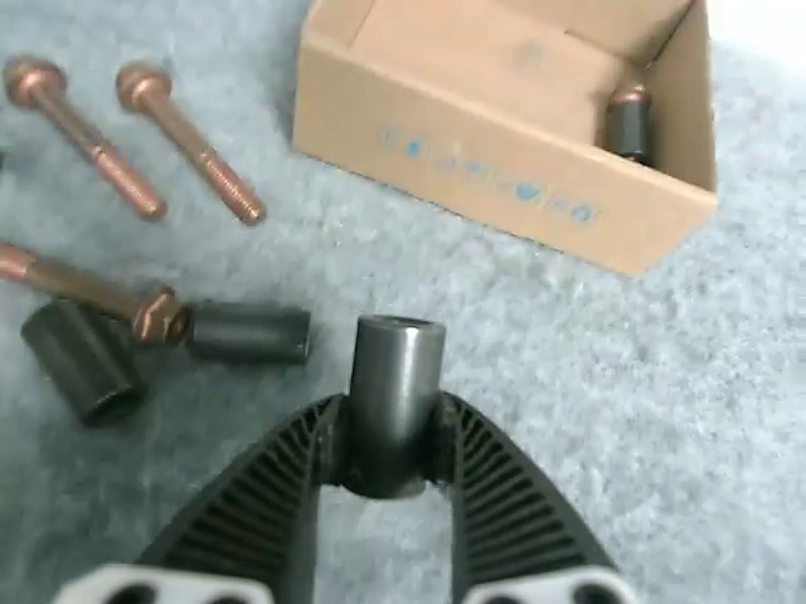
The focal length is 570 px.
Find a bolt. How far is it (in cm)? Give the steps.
Pixel: (144, 82)
Edge pixels: (122, 67), (261, 202)
Span in the image = √((261 − 122)² + (202 − 67)²) = 194 px
Actual span ≈ 7.2 cm
Distance = focal length × actual span ÷ span in the image = 570 × 7.2 ÷ 194 = 21.2 cm
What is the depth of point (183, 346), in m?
0.178
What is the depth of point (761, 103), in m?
0.329
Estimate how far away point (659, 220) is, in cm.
20.8
